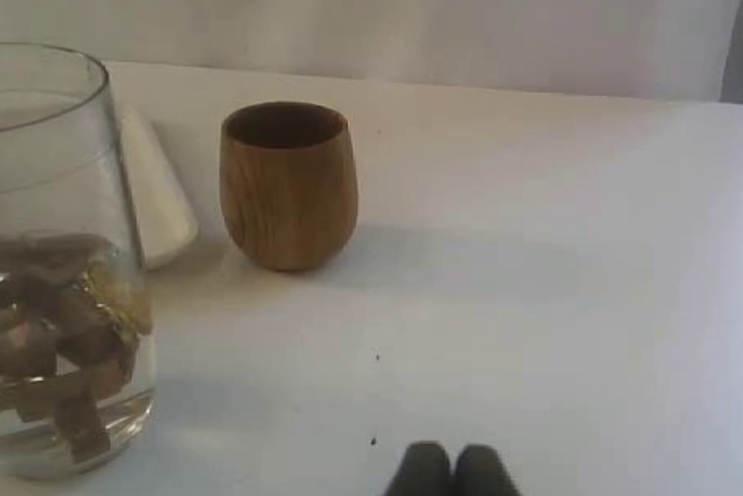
width of the wooden cup? Answer in cm. A rough figure will do. Tell me briefly.
Answer: About 7 cm.
How far does the camera sit from the wooden cup? Answer in cm. A rough figure will do. Answer in a sentence.
Answer: The wooden cup sits about 41 cm away.
